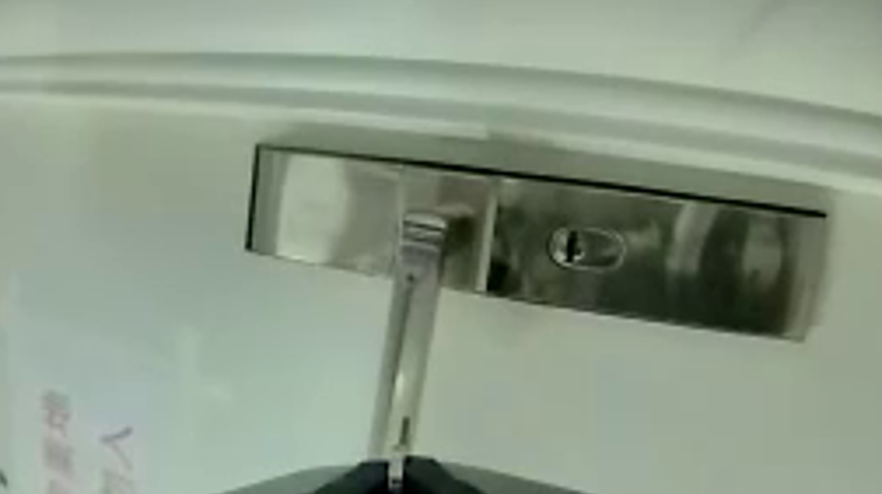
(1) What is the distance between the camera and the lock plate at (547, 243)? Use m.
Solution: Roughly 0.268 metres
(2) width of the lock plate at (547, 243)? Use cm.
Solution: Roughly 6.7 centimetres
